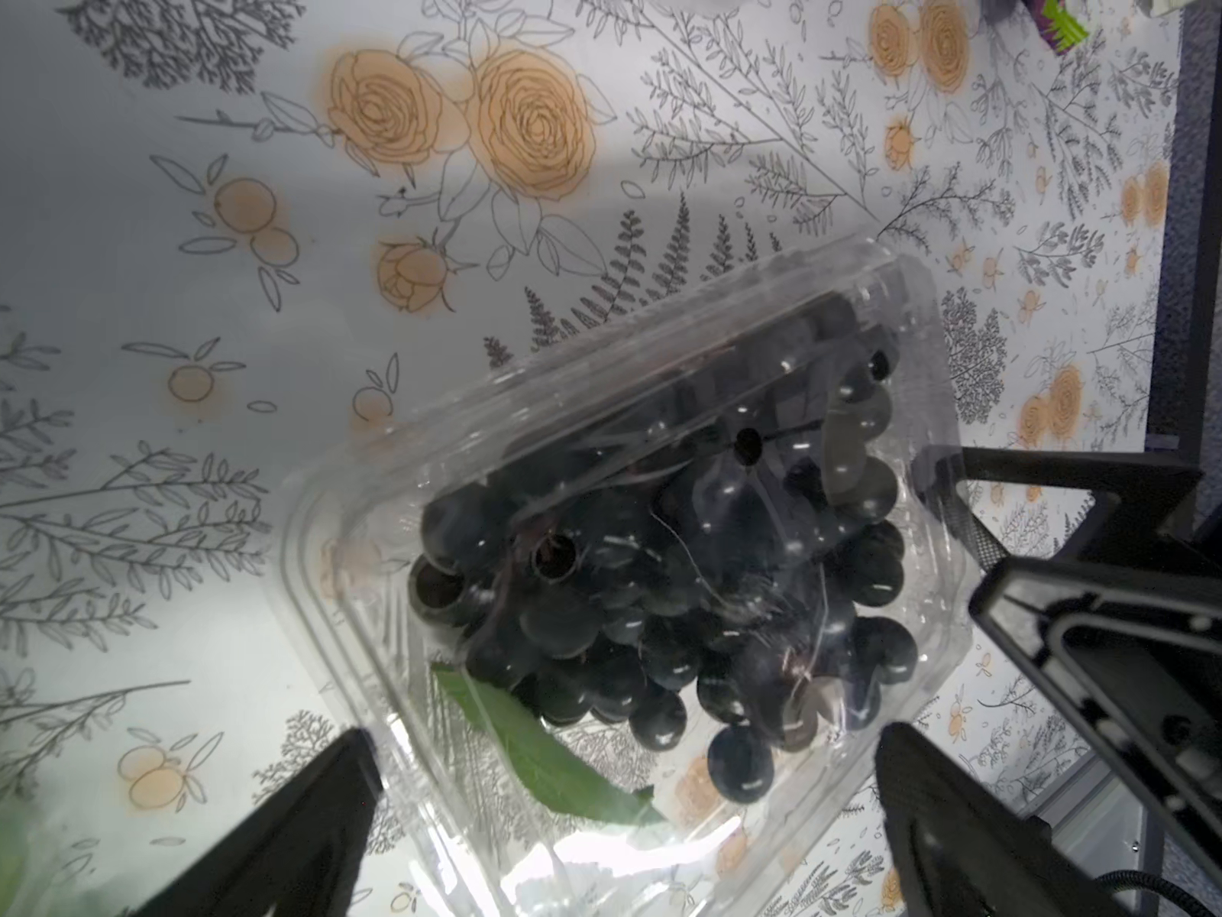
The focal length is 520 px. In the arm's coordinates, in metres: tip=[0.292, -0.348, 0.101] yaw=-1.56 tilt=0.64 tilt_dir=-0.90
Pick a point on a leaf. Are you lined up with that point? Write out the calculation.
Leaf: at (178, 173)
Where the gripper would land, going straight down: (492, 604)
Gap right in the image ≈ -0.071 m
Gap up in the image ≈ 0.109 m
Image right, in the arm's axes = (cos(yaw), sin(yaw)) = (cos(-1.56), sin(-1.56)) = (0.011, -1.000)
Image up, in the arm's axes = (-sin(yaw), cos(yaw)) = (1.000, 0.011)
Move = gap right × image right + gap up × image up = -0.071 × (0.011, -1.000) + 0.109 × (1.000, 0.011) = (0.108, 0.072) m
Target = tip + move = (0.292, -0.348) + (0.108, 0.072) = (0.400, -0.276) m
Length of the move = √(0.108² + 0.072²) = 0.130 m
Lined up (within 0.02 m)? 0.130 ≥ 0.02, so no
